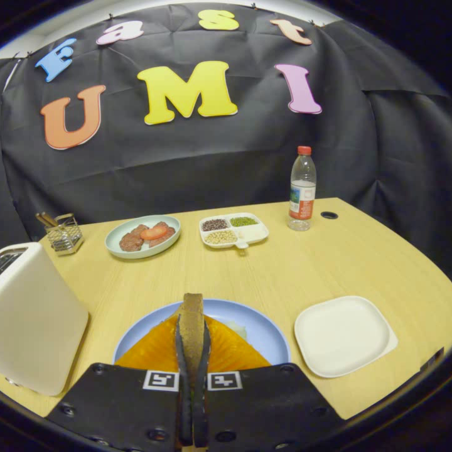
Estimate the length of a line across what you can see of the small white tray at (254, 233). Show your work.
Actual size ≈ 16.8 cm
Edges: (200, 235), (266, 228)
Size in the image = √((266 − 200)² + (235 − 228)²) = 66 px
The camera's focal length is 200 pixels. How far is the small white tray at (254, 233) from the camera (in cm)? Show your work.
Depth = focal length × actual size ÷ size in the image = 200 × 16.8 ÷ 66 = 50.9 cm
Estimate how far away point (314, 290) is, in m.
0.281
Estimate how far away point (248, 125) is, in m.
0.656
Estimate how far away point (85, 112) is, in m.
0.576
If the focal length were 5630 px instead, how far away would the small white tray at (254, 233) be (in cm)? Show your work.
Depth = focal length × actual size ÷ size in the image = 5630 × 16.8 ÷ 66 = 1433.1 cm
